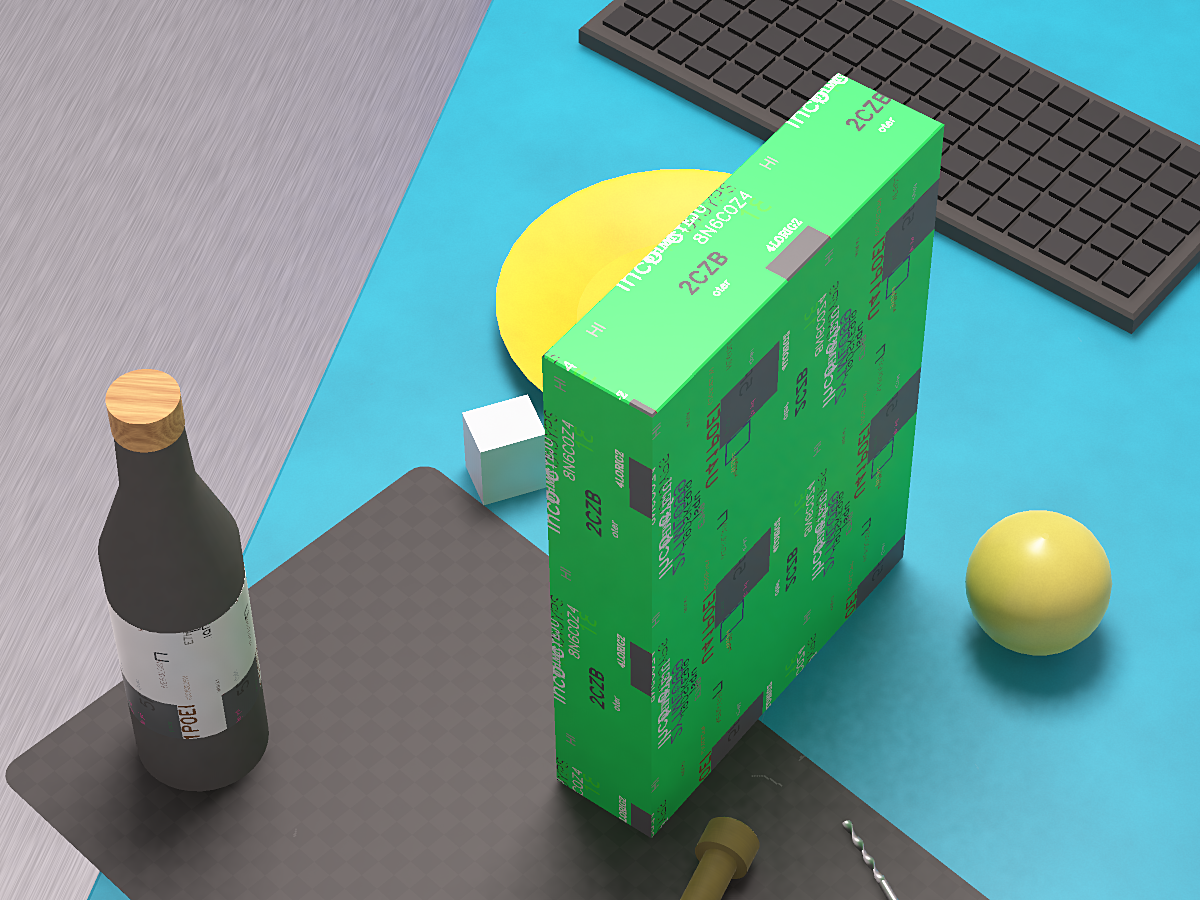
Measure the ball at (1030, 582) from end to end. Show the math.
Actual size ≈ 6.6 cm
Edge pixels: (965, 582), (1111, 582)
Apparent size = 1111 − 965 = 146 px
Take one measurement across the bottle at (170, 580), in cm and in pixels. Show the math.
Actual size ≈ 5.8 cm
Edge pixels: (105, 590), (244, 569)
Apparent size = √((244 − 105)² + (590 − 569)²) = 141 px
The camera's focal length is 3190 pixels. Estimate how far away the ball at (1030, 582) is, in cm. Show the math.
Distance = focal length × actual size / apparent size = 3190 × 6.6 / 146 = 144.2 cm
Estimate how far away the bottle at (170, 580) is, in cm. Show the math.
Distance = focal length × actual size / apparent size = 3190 × 5.8 / 141 = 131.2 cm
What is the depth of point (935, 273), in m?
1.64
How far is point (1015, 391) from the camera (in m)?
1.59
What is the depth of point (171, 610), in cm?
133.6
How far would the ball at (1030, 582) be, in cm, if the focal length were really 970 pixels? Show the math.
Distance = focal length × actual size / apparent size = 970 × 6.6 / 146 = 43.8 cm
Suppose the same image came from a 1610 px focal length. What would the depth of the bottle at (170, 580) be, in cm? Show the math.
Distance = focal length × actual size / apparent size = 1610 × 5.8 / 141 = 66.2 cm
